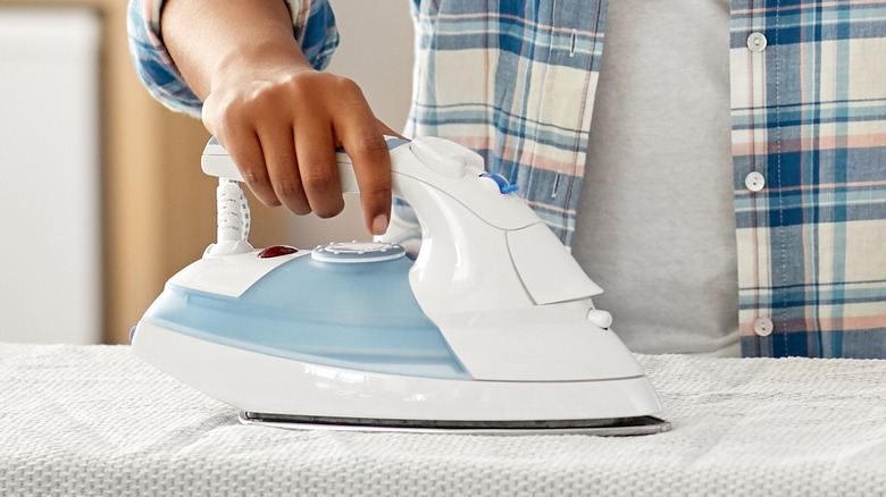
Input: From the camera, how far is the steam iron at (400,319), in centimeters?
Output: About 87.9 cm from the camera.
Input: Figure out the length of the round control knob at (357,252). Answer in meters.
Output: Best guess, 0.052 m.
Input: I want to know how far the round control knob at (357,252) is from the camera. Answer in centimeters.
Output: I'd estimate 91.3 cm.
